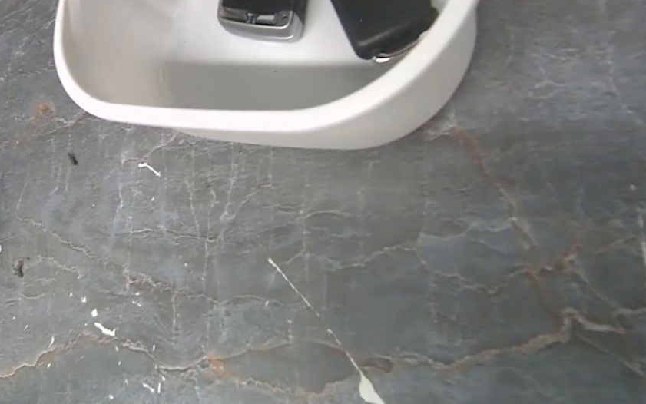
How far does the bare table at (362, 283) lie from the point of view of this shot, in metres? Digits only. 0.198
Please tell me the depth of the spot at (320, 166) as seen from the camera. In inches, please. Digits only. 8.4
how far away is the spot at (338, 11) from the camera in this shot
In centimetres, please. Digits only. 20.7
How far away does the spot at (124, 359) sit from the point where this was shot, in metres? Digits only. 0.226
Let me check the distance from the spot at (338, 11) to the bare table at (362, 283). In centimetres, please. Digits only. 9.8
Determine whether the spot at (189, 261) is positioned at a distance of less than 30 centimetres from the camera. yes
